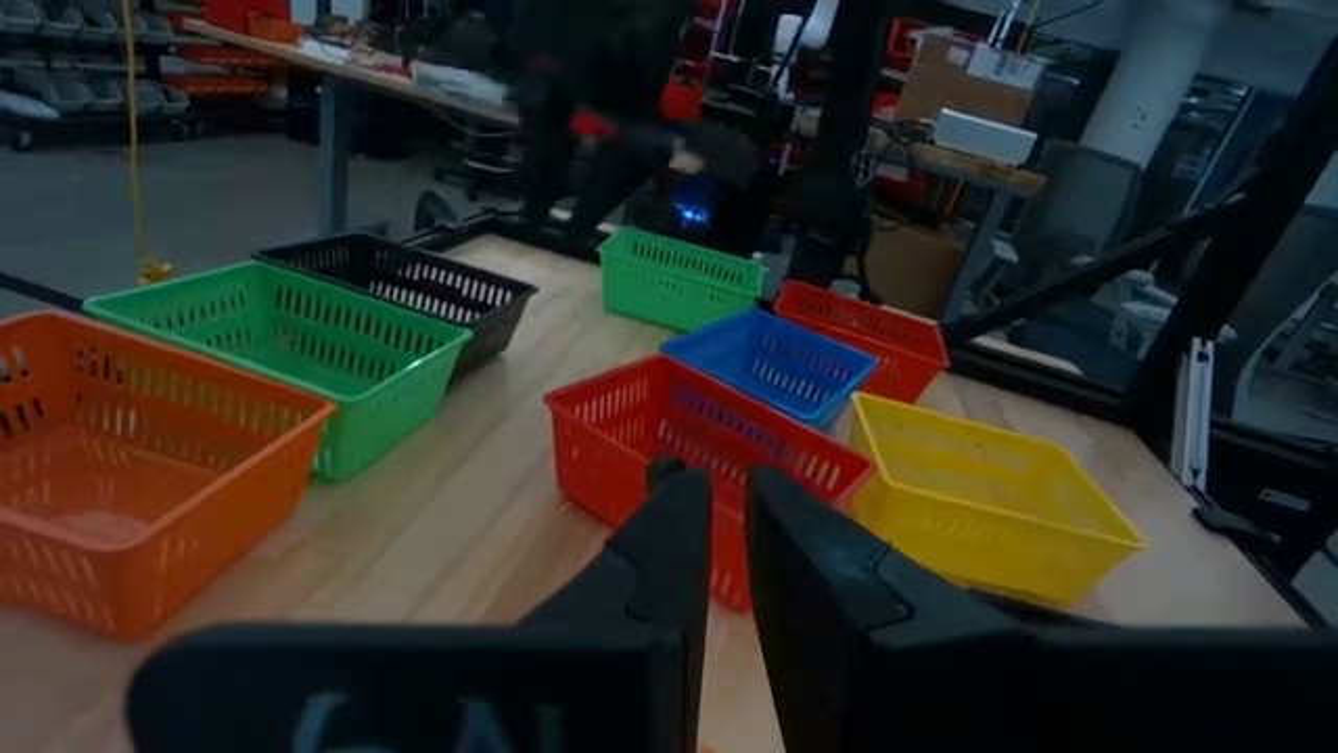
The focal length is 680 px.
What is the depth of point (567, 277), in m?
0.729
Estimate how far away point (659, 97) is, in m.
0.361
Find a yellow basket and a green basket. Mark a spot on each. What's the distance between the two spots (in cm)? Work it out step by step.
Yellow basket: at (996, 473), depth: about 47.0 cm
Green basket: at (680, 285), depth: about 64.5 cm
Difference across the image: about 26.8 cm
Depth difference = 64.5 - 47.0 = 17.5 cm
Total distance = sqrt(difference across the image^2 + depth difference^2) = sqrt(26.8^2 + 17.5^2) = 32.0 cm
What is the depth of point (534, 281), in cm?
68.9
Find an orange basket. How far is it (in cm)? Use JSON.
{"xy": [155, 442], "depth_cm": 34.4}
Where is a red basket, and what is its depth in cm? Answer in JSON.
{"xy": [653, 408], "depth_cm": 44.2}
